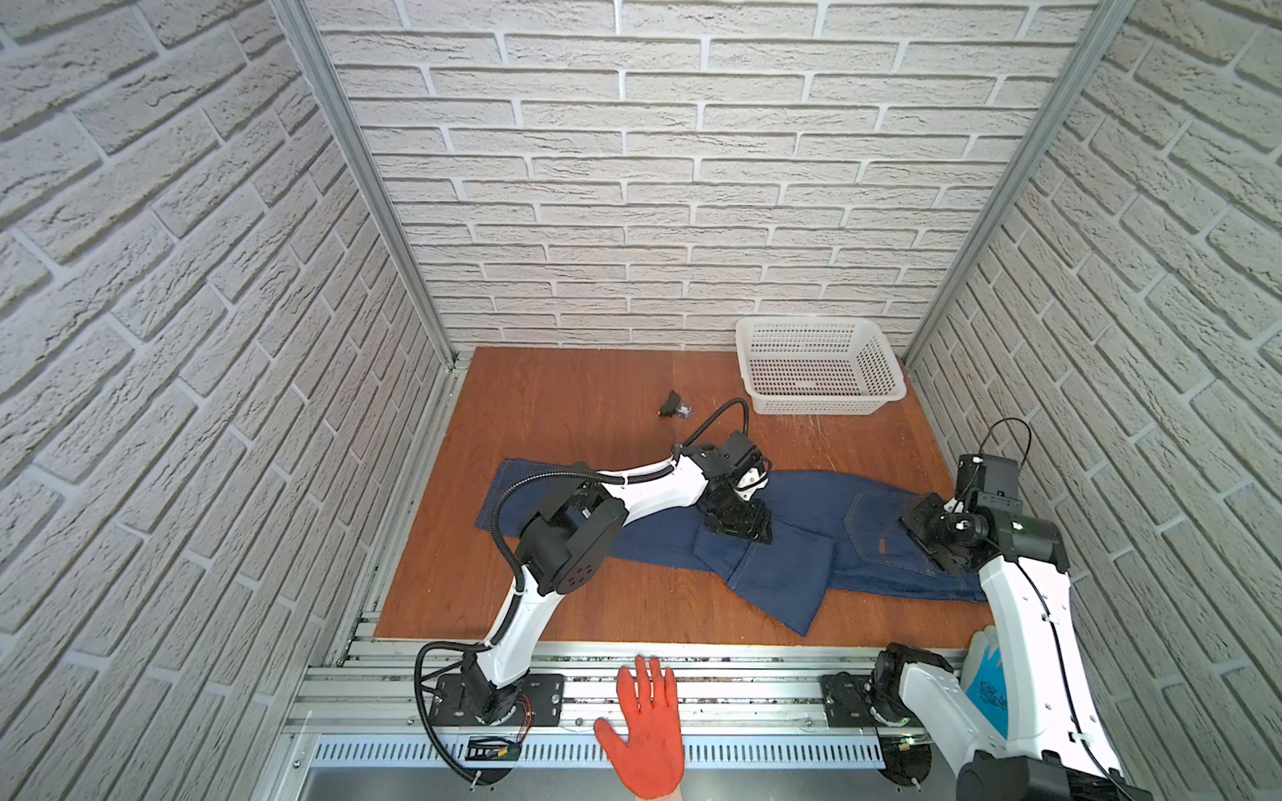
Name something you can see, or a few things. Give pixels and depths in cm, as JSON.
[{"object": "white plastic laundry basket", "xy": [787, 365], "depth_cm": 123.4}, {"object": "small black clip object", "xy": [672, 406], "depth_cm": 112.1}]
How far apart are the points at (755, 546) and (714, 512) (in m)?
0.152
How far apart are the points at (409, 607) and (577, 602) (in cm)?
29.2
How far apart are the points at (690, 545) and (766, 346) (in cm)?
57.2
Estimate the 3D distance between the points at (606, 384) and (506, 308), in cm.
30.3
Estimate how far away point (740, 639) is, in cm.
81.9
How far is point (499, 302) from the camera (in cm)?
115.8
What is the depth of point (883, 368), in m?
1.130
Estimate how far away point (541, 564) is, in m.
0.550
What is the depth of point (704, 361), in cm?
124.4
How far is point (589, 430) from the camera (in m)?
1.092
